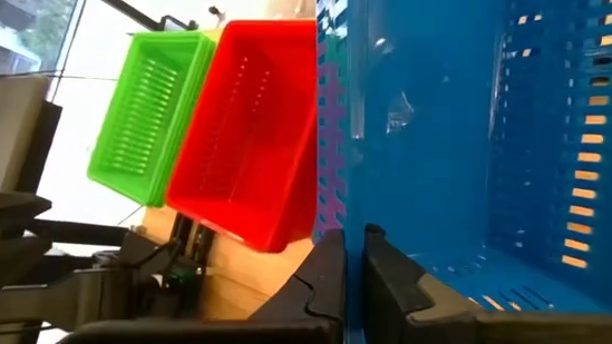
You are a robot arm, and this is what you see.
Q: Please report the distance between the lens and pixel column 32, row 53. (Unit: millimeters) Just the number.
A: 2995
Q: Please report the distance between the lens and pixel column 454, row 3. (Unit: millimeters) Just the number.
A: 182
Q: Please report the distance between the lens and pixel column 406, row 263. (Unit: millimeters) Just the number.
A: 80
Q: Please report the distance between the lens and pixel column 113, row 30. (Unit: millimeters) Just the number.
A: 2813
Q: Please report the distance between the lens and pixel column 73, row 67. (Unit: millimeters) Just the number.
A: 3017
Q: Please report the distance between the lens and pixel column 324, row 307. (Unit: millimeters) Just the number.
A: 61
